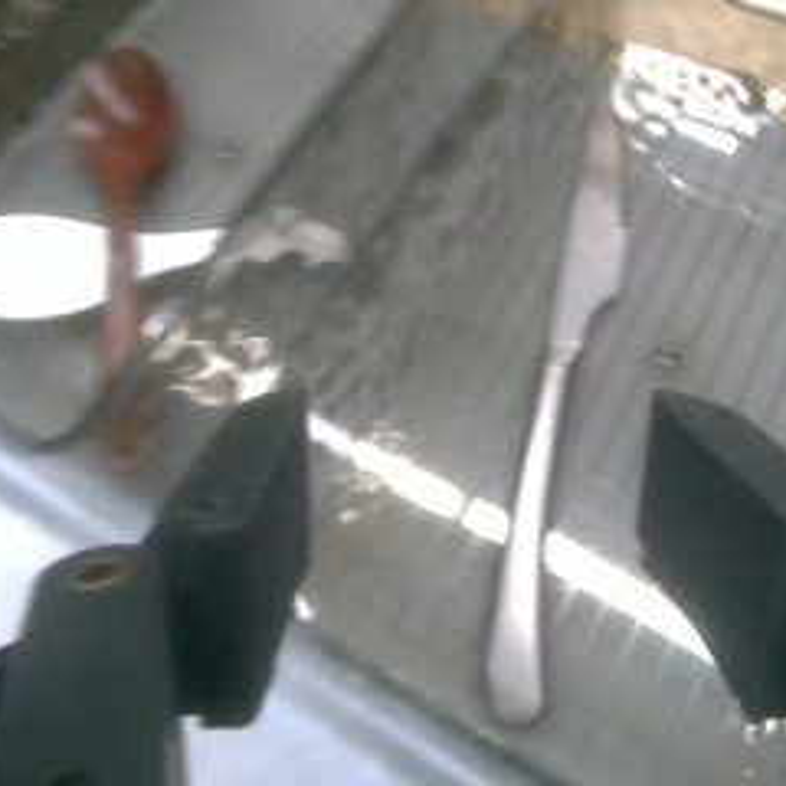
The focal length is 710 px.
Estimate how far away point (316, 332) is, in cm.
18.2
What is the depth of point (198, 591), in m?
0.069
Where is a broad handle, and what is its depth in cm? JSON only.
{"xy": [515, 636], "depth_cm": 20.3}
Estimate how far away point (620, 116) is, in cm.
27.1
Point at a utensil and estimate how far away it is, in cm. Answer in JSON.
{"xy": [594, 253], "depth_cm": 25.0}
